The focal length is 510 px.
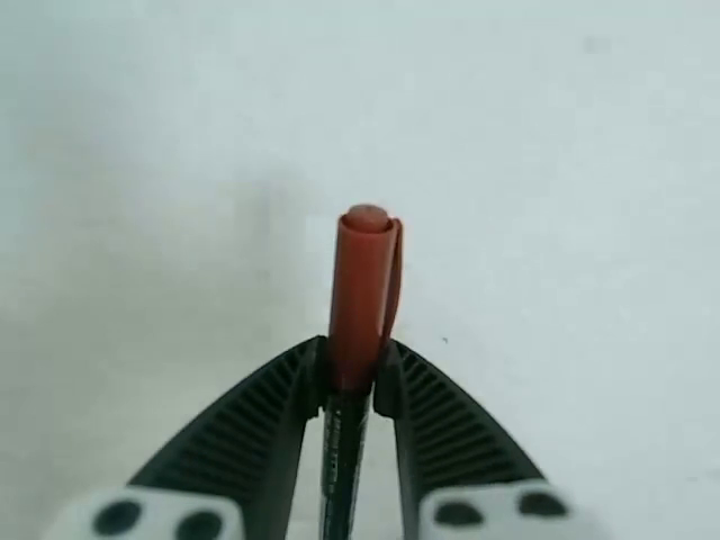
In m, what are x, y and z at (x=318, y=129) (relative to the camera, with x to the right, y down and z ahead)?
(-0.016, -0.045, 0.161)

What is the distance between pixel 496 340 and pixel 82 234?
6.13 inches

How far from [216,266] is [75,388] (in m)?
0.078

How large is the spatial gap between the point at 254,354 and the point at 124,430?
64 mm

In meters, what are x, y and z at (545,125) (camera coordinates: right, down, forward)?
(0.058, -0.048, 0.168)

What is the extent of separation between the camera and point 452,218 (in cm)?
17.9

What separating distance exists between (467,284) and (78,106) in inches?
5.62

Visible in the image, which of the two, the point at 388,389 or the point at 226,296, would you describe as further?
the point at 226,296

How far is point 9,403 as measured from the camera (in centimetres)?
19.9

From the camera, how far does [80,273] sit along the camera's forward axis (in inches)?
7.08

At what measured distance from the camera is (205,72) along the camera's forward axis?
0.154 metres

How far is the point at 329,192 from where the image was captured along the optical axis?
16.9 cm

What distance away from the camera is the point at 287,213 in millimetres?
172

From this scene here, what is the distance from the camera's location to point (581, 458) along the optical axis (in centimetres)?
22.1

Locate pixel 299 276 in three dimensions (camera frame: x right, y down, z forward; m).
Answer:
(-0.025, 0.002, 0.180)

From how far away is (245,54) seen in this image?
15.2 centimetres

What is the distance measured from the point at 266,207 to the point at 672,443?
0.198 meters

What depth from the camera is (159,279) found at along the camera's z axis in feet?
0.587

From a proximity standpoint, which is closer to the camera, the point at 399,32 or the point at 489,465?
the point at 489,465

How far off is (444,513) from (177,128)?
0.454ft

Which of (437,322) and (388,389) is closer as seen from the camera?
(388,389)
